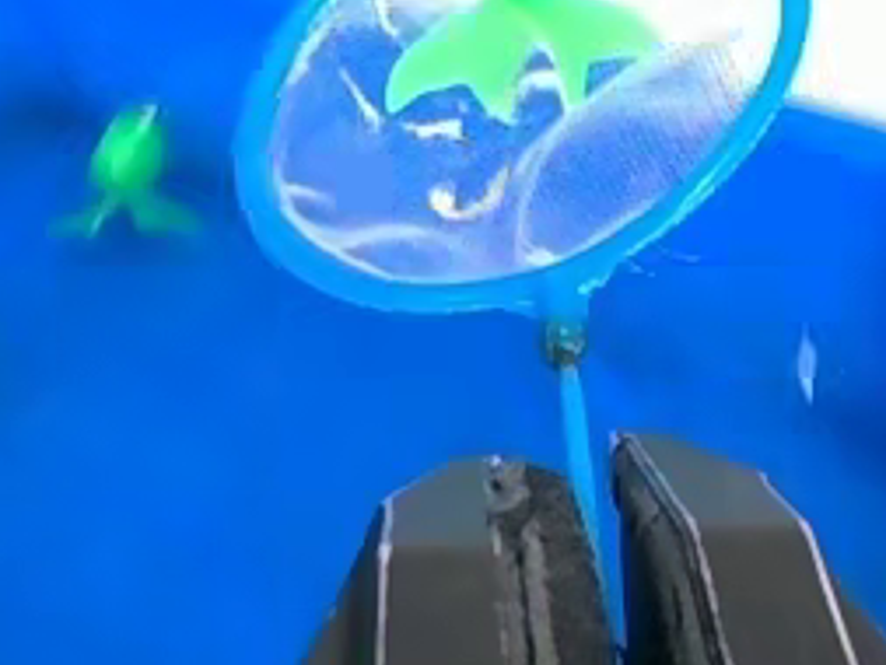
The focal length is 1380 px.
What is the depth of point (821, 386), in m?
0.258
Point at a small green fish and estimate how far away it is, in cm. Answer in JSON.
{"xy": [134, 152], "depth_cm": 32.6}
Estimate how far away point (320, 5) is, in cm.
18.9
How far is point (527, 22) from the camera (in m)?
0.174
